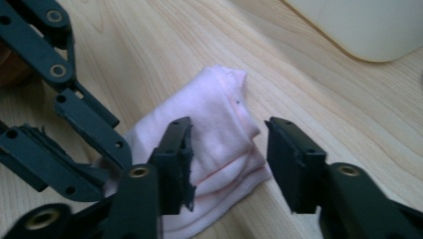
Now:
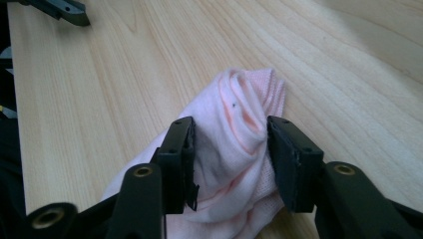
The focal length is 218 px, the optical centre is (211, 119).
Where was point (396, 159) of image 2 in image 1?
[314, 131]
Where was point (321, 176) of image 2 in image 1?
on the gripper
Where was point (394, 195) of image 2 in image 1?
hidden
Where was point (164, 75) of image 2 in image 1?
[130, 68]
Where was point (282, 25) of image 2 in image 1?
[233, 41]
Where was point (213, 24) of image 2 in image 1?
[178, 34]
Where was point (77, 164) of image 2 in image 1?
hidden
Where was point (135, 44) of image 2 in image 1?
[100, 41]
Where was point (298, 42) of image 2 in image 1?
[245, 53]
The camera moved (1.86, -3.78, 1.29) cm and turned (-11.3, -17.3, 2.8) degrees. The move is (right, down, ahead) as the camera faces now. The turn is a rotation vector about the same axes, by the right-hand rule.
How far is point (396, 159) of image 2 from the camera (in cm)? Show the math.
Same point in image 1: (314, 131)
Lens distortion: small
With the camera's turn undone = (314, 131) rotated by (11.3, 17.3, -2.8) degrees = (413, 77)
Disparity in y = 77 - 159 = -82 px
Pixels from centre = 77 - 119 = -42 px
Depth = (focal length * move down - pixels from centre * move ahead) / disparity = (218 * (-3.78) - (-42) * 1.29) / (-82) = (-824.04 - (-54.18)) / (-82) = -769.86 / (-82) = 9.4 cm
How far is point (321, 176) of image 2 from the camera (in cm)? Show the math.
Same point in image 1: it moves with the camera, so can't triangulate
Depth ≈ 6.4 cm
